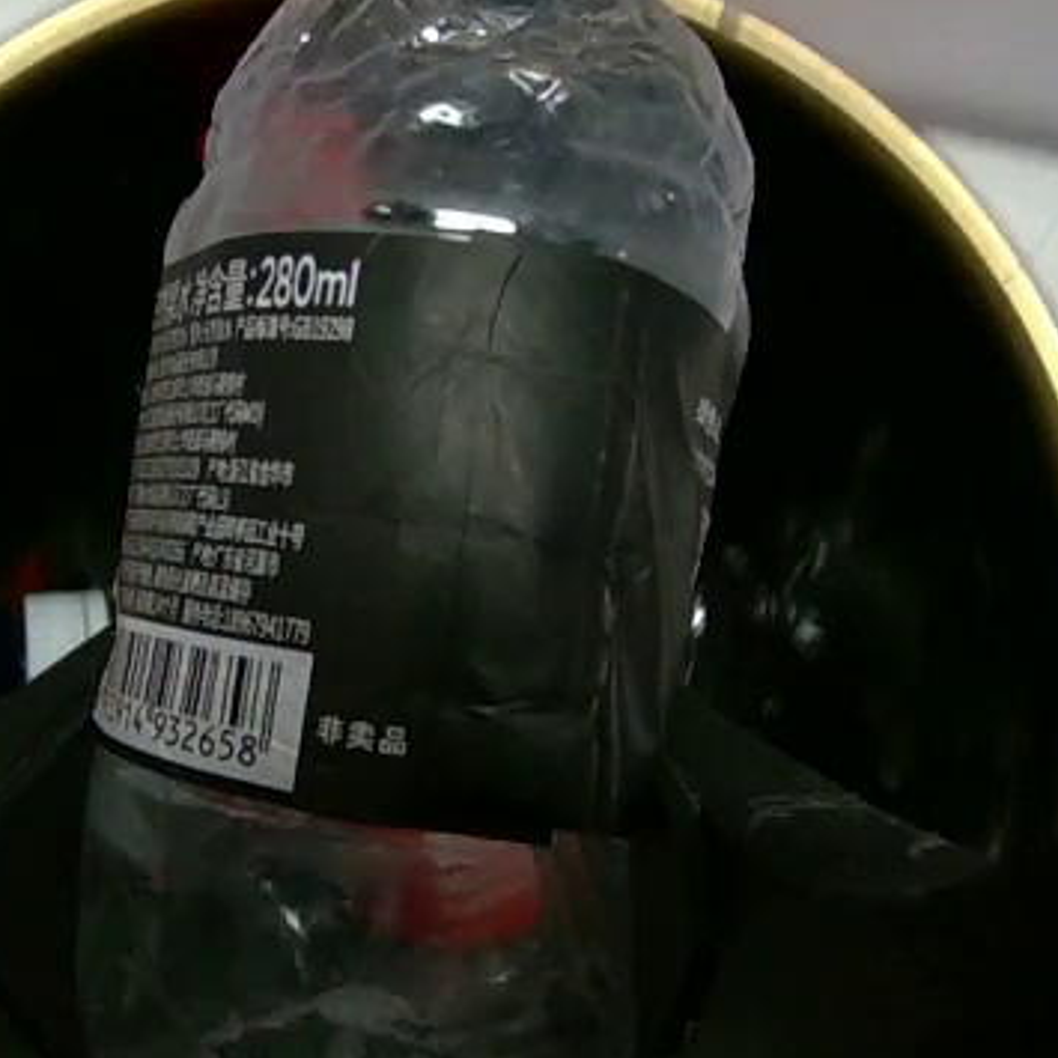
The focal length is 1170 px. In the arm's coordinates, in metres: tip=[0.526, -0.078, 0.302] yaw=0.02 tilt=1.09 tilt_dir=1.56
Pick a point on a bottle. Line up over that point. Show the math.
Bottle: at (448, 362)
Spot straight below the gripper: (373, 637)
Offset right in the image: about 0.004 m
Offset up in the image: about 0.016 m
Image right, in the arm's axes = (cos(yaw), sin(yaw)) = (cos(0.02), sin(0.02)) = (1.000, 0.020)
Image up, in the arm's axes = (-sin(yaw), cos(yaw)) = (-0.020, 1.000)
Move = offset right * image right + offset up * image up = 0.004 * (1.000, 0.020) + 0.016 * (-0.020, 1.000) = (0.004, 0.016) m
Goal = tip + move = (0.526, -0.078) + (0.004, 0.016) = (0.530, -0.062) m
Distance to move = sqrt(0.004^2 + 0.016^2) = 0.016 m
Lined up already (within 0.02 m)? 0.016 < 0.02, so yes
